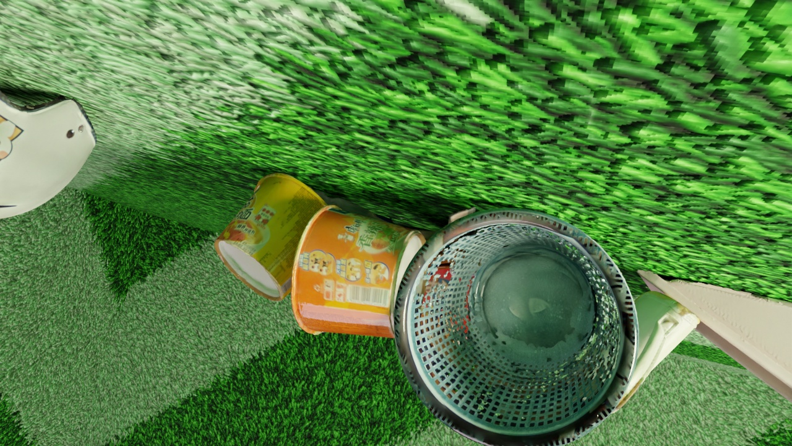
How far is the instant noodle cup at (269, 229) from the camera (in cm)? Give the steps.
Edge pixels: (311, 188), (242, 281)
Real span ~ 14.5 cm
Apparent span = sqrt((311 - 242)**2 + (281 - 188)**2) = 116 px
Focal length ~ 570 px
Distance from the camera = focal length * real span / apparent span = 570 * 14.5 / 116 = 71.2 cm
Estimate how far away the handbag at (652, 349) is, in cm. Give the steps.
Edge pixels: (697, 317), (610, 412)
Real span ~ 13.9 cm
Apparent span = sqrt((697 - 610)**2 + (412 - 317)**2) = 129 px
Distance from the camera = focal length * real span / apparent span = 570 * 13.9 / 129 = 61.4 cm
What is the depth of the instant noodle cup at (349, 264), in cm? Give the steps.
Edge pixels: (351, 212), (315, 333)
Real span ~ 14.2 cm
Apparent span = sqrt((351 - 315)**2 + (333 - 212)**2) = 126 px
Distance from the camera = focal length * real span / apparent span = 570 * 14.2 / 126 = 64.2 cm
